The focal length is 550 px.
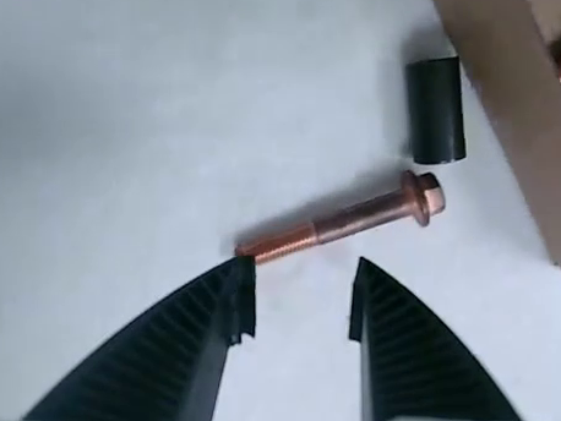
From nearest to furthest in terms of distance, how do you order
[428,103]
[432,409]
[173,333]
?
[432,409] → [173,333] → [428,103]

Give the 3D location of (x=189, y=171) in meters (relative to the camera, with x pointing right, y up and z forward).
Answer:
(-0.031, 0.013, 0.190)

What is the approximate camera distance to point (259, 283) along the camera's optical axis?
20.1 cm

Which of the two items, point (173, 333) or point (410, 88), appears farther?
point (410, 88)

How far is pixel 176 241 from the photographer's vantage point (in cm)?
19.4

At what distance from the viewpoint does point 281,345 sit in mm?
206

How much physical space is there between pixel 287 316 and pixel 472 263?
73 millimetres

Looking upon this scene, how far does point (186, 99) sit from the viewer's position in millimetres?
185

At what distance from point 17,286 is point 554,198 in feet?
0.604

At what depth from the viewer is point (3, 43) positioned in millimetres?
175

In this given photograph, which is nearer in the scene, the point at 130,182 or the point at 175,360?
the point at 175,360

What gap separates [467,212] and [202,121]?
0.336ft

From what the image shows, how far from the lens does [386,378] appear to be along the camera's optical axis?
0.305 feet

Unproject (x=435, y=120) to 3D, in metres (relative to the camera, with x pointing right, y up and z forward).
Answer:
(0.051, 0.030, 0.180)

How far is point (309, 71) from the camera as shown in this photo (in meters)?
0.188

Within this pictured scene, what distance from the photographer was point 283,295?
0.665 feet

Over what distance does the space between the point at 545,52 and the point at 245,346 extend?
0.138 meters

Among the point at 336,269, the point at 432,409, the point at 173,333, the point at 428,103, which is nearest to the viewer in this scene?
the point at 432,409

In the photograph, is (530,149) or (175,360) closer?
(175,360)

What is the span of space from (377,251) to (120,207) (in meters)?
0.093

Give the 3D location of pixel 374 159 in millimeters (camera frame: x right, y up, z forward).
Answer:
(34, 18, 197)

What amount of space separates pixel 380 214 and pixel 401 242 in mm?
21

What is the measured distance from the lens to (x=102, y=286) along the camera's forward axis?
0.194 m
